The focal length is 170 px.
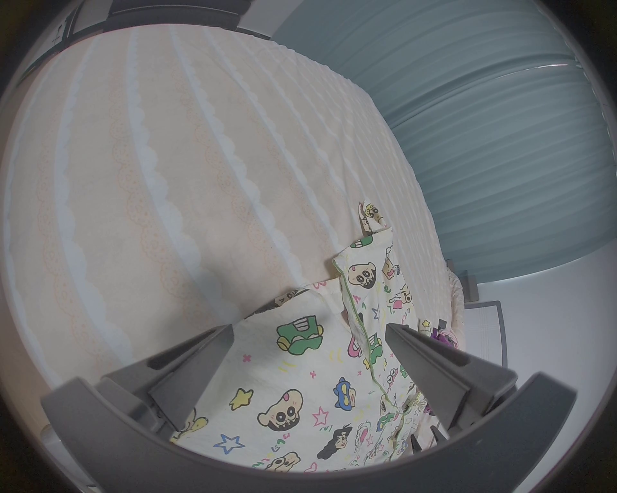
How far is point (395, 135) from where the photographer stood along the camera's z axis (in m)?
1.072

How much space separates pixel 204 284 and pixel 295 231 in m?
0.102

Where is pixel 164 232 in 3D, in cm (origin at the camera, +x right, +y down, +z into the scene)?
(-10.2, -1.0, 9.6)

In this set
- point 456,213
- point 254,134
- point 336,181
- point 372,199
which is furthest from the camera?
point 456,213

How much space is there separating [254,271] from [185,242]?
60mm

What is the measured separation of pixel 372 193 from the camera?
33.7cm

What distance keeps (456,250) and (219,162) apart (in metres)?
1.914

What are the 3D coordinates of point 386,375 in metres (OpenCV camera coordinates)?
(0.135, 0.222, 0.225)

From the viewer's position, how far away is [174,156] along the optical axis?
0.107 m

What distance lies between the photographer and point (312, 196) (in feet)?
0.681

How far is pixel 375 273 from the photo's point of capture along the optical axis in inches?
8.90

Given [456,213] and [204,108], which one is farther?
[456,213]

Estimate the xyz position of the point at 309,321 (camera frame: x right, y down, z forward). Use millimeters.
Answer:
(2, 66, 138)

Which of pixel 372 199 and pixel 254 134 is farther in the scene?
pixel 372 199

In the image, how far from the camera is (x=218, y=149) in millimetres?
136

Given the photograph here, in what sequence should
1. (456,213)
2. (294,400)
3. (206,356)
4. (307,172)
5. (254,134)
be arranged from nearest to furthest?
(206,356)
(294,400)
(254,134)
(307,172)
(456,213)

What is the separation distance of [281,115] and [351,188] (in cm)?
16.8

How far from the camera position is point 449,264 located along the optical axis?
135.0 cm

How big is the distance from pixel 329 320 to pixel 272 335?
5.6 cm

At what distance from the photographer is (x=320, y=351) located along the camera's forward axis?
14.8 centimetres

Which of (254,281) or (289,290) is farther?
(289,290)

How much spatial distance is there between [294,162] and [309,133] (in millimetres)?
88

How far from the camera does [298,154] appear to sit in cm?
21.0
